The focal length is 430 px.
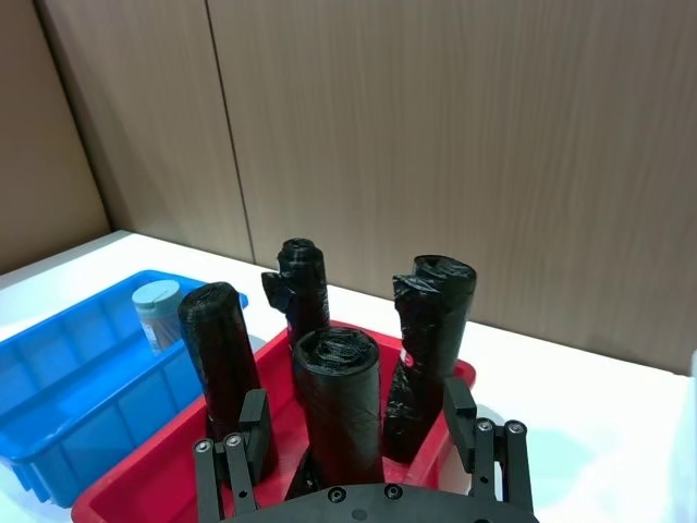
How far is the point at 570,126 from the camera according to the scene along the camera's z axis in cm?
37.9

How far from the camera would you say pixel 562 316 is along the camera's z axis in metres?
0.461

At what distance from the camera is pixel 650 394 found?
392 millimetres

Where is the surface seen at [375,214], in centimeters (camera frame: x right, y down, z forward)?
(3.5, -6.0, 53.6)

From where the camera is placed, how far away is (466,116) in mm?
424

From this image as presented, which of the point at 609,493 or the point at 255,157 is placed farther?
the point at 255,157

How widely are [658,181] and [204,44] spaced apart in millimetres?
547

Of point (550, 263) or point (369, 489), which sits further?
point (550, 263)

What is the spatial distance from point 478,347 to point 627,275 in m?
0.164

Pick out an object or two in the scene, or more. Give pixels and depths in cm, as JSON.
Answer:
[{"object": "swab tub", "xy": [158, 311], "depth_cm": 45.1}]

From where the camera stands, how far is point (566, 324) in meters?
0.462

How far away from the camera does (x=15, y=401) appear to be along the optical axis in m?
0.426

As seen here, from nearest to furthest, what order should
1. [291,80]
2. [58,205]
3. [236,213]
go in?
[291,80]
[236,213]
[58,205]

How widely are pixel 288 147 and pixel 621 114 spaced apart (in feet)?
1.225

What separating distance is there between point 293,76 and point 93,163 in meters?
0.541

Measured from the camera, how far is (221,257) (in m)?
0.736

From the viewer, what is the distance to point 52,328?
1.478ft

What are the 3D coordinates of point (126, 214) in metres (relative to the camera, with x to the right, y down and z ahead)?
(-0.440, -0.096, 0.854)
